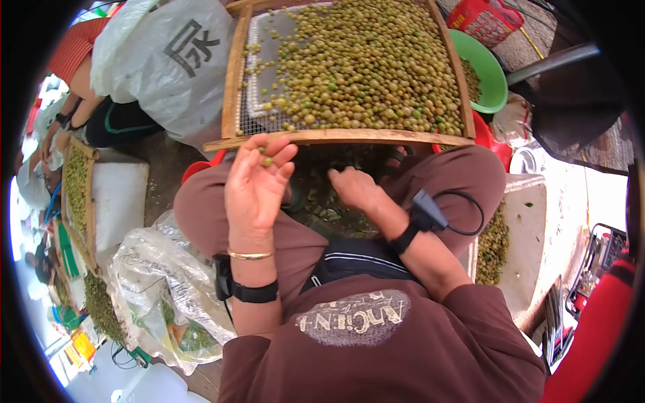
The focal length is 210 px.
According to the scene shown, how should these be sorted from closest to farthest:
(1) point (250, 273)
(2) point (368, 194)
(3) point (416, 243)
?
(1) point (250, 273) → (3) point (416, 243) → (2) point (368, 194)

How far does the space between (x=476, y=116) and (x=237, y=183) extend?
770 mm

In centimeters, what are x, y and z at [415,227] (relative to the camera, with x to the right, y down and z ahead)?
(13.1, 2.4, 29.2)

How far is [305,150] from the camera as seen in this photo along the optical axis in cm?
66.1

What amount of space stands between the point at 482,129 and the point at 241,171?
758 millimetres

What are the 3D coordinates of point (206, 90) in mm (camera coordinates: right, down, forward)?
(-305, -304, 386)

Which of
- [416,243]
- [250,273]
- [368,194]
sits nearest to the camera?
[250,273]

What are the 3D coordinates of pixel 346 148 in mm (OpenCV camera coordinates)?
(59, -205, 648)

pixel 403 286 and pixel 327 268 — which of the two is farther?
pixel 327 268

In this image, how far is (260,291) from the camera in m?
0.255

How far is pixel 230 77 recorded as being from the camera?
1.139ft

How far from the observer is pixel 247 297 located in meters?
0.250

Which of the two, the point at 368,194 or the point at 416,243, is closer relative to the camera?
the point at 416,243

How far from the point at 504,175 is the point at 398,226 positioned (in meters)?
0.222

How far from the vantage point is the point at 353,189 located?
13.38 inches

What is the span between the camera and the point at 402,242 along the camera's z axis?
0.299 m

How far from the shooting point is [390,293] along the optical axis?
0.233 meters

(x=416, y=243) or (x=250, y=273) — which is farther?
(x=416, y=243)

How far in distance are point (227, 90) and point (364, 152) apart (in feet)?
1.490

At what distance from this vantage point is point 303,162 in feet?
2.182

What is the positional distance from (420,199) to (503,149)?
0.707 meters

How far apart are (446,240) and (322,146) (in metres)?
0.481

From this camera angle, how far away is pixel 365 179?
14.00 inches
